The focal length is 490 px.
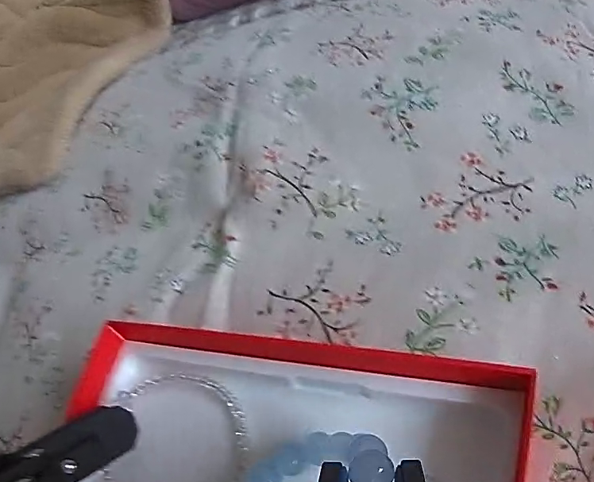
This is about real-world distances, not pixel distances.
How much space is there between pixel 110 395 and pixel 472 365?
15.5 centimetres

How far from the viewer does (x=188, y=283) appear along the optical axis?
11.02 inches

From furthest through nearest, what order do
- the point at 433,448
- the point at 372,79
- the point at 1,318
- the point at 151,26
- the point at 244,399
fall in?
the point at 151,26, the point at 1,318, the point at 372,79, the point at 244,399, the point at 433,448

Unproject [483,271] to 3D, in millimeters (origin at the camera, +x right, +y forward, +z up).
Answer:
(86, 217, -13)

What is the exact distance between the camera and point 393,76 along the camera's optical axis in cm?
29.7

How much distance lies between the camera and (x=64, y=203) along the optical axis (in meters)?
0.384

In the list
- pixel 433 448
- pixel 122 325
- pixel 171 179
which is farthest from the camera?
pixel 171 179

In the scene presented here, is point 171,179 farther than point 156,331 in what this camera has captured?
Yes

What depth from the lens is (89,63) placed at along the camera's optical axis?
1.606 feet

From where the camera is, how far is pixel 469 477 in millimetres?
133

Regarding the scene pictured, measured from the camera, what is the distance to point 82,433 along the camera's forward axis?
0.159 metres

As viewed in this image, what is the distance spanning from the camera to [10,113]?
1.734 feet

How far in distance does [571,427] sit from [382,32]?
285 millimetres

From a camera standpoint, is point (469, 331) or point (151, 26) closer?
point (469, 331)

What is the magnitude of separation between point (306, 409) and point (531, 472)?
0.305 feet

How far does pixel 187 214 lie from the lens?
1.076 ft

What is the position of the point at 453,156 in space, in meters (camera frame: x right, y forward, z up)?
(0.085, 0.265, 0.050)

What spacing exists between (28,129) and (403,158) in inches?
15.12

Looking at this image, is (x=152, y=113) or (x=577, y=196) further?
(x=152, y=113)

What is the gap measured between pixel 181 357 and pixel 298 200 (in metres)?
0.122

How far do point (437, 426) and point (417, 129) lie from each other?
0.183 m

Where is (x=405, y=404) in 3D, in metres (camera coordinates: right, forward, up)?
(0.037, 0.157, -0.055)

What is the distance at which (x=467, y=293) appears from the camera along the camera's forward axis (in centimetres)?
21.3
